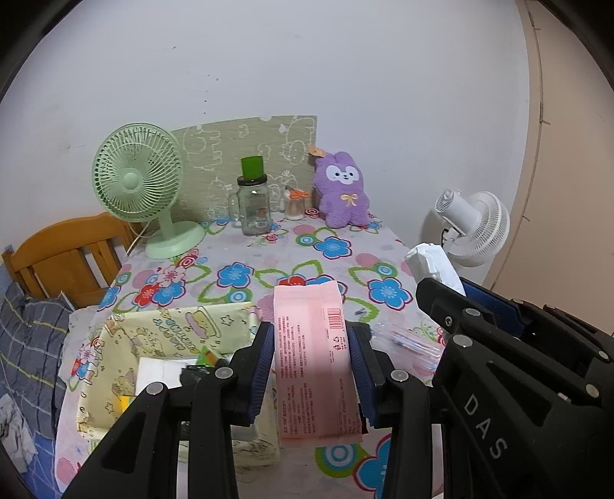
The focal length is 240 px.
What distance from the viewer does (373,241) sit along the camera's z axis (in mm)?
545

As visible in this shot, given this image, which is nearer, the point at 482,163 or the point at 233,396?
the point at 233,396

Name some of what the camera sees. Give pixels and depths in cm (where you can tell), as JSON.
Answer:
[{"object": "flat pink packet", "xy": [313, 361], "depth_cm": 10.9}, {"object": "small toothpick holder", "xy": [296, 205], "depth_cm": 61.3}, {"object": "green desk fan", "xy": [140, 180], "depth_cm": 34.1}, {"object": "yellow printed fabric box", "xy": [169, 330], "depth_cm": 23.6}, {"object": "green patterned board", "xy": [246, 153]}, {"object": "glass jar", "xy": [253, 207]}]

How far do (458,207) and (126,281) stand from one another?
938mm

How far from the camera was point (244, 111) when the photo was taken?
0.506 m

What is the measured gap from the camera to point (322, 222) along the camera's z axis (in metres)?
0.626

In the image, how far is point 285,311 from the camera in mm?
127

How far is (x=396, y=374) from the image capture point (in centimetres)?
7.4

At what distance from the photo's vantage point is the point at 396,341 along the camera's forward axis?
0.972 feet

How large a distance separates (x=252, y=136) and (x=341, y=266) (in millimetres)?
422

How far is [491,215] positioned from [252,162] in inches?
29.02

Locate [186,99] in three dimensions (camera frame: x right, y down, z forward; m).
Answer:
(-0.323, -0.443, 0.438)

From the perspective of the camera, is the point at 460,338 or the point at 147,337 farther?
the point at 147,337

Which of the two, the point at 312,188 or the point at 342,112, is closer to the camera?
the point at 342,112

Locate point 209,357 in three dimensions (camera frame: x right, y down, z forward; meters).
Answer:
(-0.110, 0.098, 0.230)

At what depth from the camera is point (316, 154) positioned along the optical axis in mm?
597

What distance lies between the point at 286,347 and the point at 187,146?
634 mm

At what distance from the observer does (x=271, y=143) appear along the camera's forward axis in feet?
1.895
